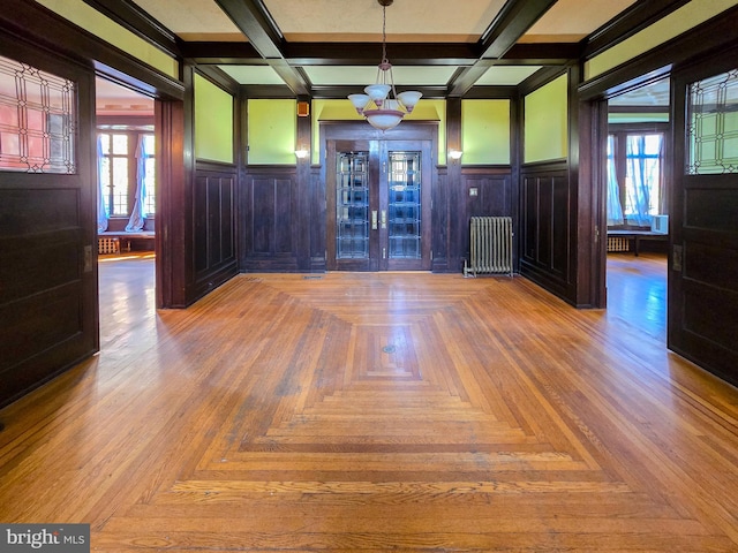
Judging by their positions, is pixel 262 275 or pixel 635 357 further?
pixel 262 275

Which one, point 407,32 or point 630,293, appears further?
point 630,293

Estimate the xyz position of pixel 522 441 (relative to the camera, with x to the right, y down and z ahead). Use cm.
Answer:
(84, 90, 301)

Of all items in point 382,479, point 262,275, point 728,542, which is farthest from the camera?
point 262,275

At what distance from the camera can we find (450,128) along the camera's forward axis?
30.2 feet

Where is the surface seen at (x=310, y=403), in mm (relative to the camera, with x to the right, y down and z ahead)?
(-379, 830, 3590)

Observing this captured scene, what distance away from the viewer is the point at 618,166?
12.1 meters

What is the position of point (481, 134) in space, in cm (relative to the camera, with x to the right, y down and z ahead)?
(189, -239, 926)

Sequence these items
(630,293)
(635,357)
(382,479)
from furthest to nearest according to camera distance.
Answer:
(630,293), (635,357), (382,479)

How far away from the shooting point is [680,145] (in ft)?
14.6

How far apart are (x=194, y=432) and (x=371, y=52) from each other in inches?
190

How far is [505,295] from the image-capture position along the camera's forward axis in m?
7.45

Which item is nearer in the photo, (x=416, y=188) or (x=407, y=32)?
(x=407, y=32)

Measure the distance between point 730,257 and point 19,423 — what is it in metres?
4.75

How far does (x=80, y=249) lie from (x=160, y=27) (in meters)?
2.63

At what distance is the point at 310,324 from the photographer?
5.79 metres

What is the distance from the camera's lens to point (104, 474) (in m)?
2.65

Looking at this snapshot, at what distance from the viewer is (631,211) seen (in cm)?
1230

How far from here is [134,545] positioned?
6.93 feet

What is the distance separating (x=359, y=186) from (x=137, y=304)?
4.27 meters

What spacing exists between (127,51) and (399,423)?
13.2ft

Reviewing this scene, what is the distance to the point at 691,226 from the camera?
14.3 ft

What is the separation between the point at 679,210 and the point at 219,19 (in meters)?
4.58
